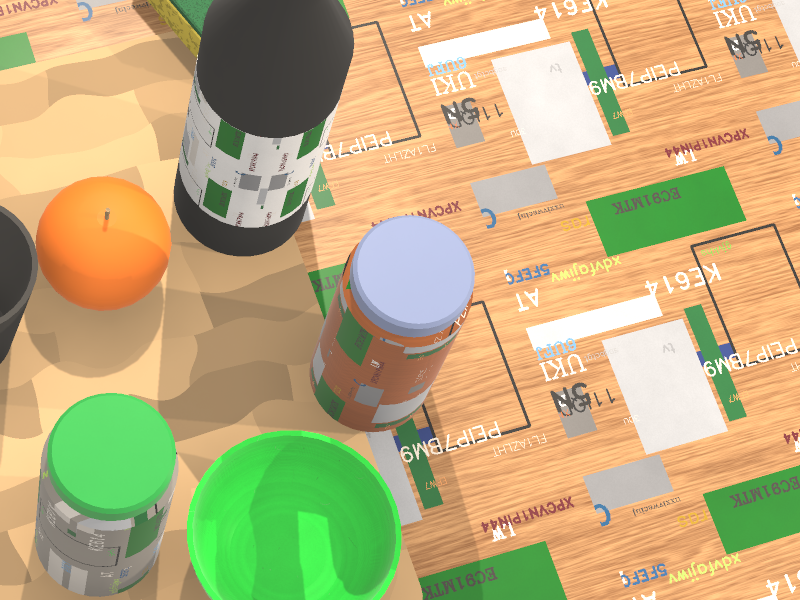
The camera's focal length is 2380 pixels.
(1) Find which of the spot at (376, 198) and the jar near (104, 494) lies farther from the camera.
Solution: The spot at (376, 198).
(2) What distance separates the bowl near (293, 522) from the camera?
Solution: 1.28 metres.
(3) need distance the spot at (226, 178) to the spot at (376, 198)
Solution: 0.14 metres.
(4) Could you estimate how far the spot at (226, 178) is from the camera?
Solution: 1.25 metres.
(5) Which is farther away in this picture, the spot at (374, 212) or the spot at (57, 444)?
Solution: The spot at (374, 212).
